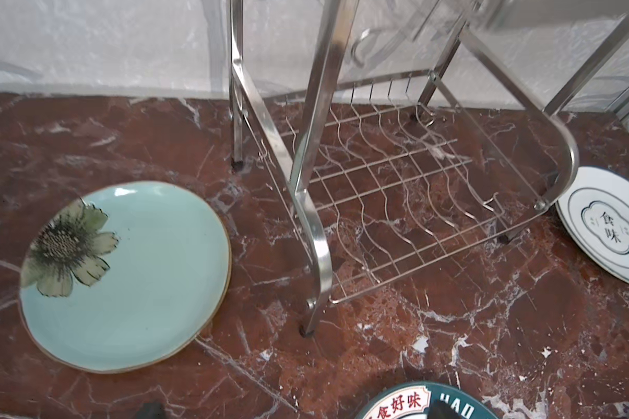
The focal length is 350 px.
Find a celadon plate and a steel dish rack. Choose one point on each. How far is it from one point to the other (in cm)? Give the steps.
Celadon plate: at (127, 261), depth: about 37.9 cm
Steel dish rack: at (399, 185), depth: about 51.0 cm
Gap across the image: about 34.1 cm
Depth gap = 51.0 - 37.9 = 13.1 cm
Total distance = sqrt(gap across the image^2 + depth gap^2) = sqrt(34.1^2 + 13.1^2) = 36.5 cm
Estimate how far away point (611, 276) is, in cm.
49.2
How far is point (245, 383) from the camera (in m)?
0.35
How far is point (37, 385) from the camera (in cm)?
31.7
